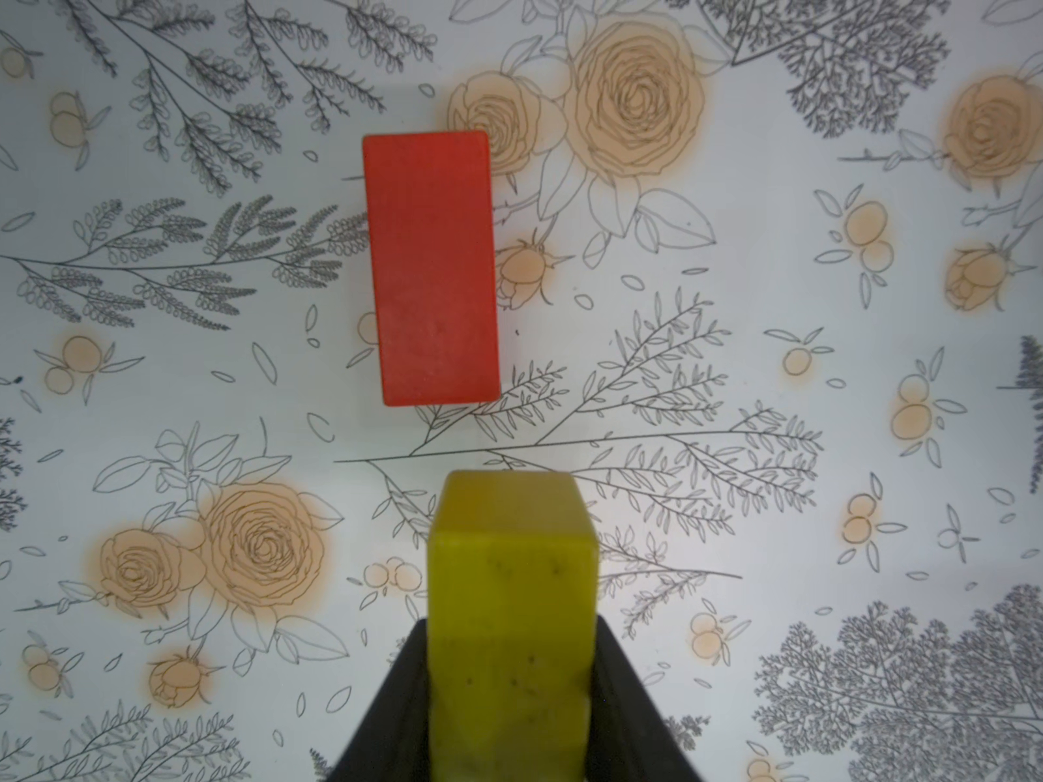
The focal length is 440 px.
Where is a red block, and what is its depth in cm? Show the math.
Location: (428, 174)
Edge pixels: (373, 271), (493, 265)
Size in pixels = sqrt((493 - 373)^2 + (271 - 265)^2) = 120 px
Physical size ≈ 2.9 cm
Depth = focal length * physical size / size in pixels = 440 * 2.9 / 120 = 10.6 cm
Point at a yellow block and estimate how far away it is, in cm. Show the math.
Location: (511, 547)
Edge pixels: (427, 626), (595, 626)
Size in pixels = 595 - 427 = 168 px
Physical size ≈ 2.7 cm
Depth = focal length * physical size / size in pixels = 440 * 2.7 / 168 = 7.1 cm
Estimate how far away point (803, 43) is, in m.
0.124
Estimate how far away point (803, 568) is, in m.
0.148
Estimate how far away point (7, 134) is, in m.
0.126
